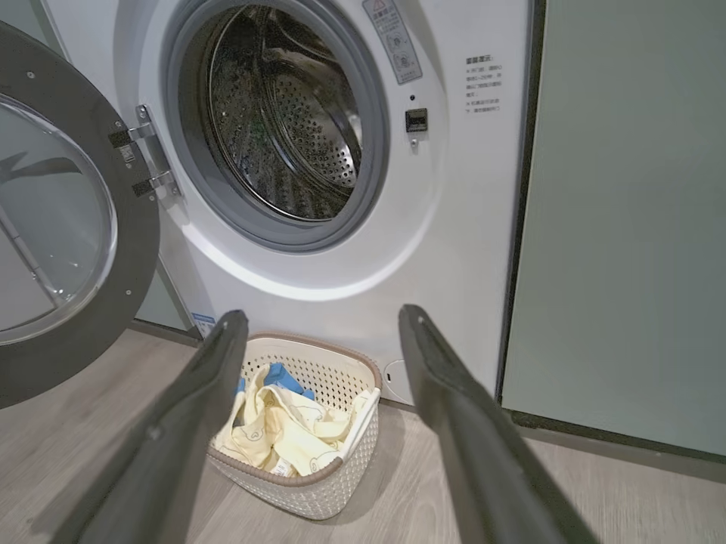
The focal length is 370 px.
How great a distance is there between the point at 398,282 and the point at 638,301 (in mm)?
248

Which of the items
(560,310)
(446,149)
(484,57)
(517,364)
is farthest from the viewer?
(517,364)

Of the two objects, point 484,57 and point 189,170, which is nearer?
point 484,57

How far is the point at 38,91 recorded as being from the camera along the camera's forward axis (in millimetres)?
376

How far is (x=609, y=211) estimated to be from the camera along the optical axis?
0.353 m

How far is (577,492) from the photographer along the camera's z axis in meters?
0.523

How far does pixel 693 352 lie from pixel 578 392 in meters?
0.129

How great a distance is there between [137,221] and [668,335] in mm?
663

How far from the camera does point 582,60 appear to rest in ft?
0.973

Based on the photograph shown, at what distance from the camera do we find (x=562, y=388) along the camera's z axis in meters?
0.490

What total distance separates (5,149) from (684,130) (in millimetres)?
648

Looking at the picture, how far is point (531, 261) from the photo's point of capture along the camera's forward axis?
40.7 cm

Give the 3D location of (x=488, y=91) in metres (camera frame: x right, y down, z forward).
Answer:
(0.109, -0.157, 0.330)

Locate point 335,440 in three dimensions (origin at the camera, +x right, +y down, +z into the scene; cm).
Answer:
(-3.9, 23.8, 51.9)

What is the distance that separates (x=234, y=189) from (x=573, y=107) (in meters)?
0.452

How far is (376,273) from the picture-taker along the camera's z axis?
1.670 feet

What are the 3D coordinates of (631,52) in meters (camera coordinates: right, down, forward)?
(0.199, -0.163, 0.284)

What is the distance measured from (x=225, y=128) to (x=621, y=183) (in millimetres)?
493

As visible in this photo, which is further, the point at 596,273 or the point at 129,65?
the point at 129,65

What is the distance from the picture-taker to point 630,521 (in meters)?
0.485

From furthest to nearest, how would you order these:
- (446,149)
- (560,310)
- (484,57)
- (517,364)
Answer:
1. (517,364)
2. (560,310)
3. (446,149)
4. (484,57)

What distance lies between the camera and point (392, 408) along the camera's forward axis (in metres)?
0.658
